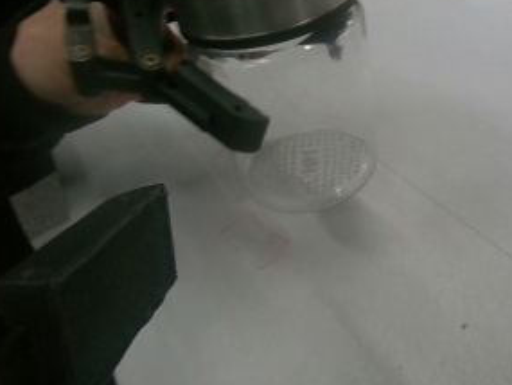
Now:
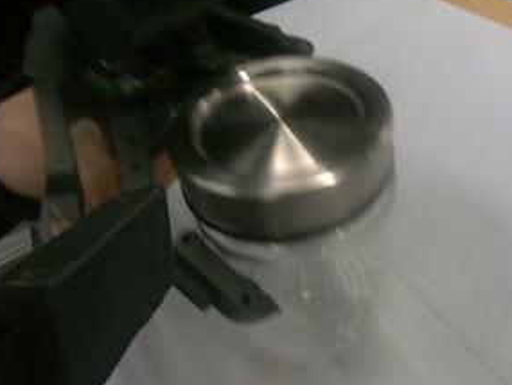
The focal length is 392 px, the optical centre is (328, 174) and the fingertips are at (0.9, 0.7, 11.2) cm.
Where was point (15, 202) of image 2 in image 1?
[46, 111]
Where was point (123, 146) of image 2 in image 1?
[127, 1]
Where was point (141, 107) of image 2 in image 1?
out of view
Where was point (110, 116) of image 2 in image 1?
out of view
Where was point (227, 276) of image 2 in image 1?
[222, 93]
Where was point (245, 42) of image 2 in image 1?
out of view
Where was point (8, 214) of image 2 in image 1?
[47, 130]
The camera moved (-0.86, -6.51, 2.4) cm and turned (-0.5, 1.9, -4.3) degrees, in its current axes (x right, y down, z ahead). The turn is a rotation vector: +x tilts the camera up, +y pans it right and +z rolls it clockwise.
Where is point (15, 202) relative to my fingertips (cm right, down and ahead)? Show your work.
In image 1: (46, 111)
Lens distortion: small
With the camera's turn undone = (46, 111) rotated by (0.5, -1.9, 4.3) degrees = (31, 84)
Shift in y = 84 - 202 = -118 px
Pixels from centre = 84 - 174 = -90 px
Depth = (focal length * move down - pixels from centre * move ahead) / shift = (392 * (-6.51) - (-90) * 2.4) / (-118) = (-2551.92 - (-216)) / (-118) = -2335.92 / (-118) = 19.8 cm
Right of the camera ~ -16.0 cm
Down from the camera ~ 1.4 cm
Offset = (right, down, depth) - fingertips = (-16.0, 1.4, 19.8) - (0.9, 0.7, 11.2) = (-16.9, 0.7, 8.6) cm
Between the fingers? no
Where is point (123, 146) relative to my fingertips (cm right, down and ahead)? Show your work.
In image 1: (127, 1)
Lens distortion: small
With the camera's turn undone = (127, 1) rotated by (0.5, -1.9, 4.3) degrees = (124, -22)
Shift in y = -22 - 146 = -168 px
Pixels from centre = -22 - 174 = -196 px
Depth = (focal length * move down - pixels from centre * move ahead) / shift = (392 * (-6.51) - (-196) * 2.4) / (-168) = (-2551.92 - (-470.4)) / (-168) = -2081.52 / (-168) = 12.4 cm
Right of the camera = (x - centre x) * depth / focal length = (123 - 328) * 12.4 / 392 = -6.5 cm
Down from the camera = (y - centre y) * depth / focal length = (146 - 174) * 12.4 / 392 = -0.9 cm
Offset = (right, down, depth) - fingertips = (-6.5, -0.9, 12.4) - (0.9, 0.7, 11.2) = (-7.4, -1.6, 1.2) cm
Between the fingers? no
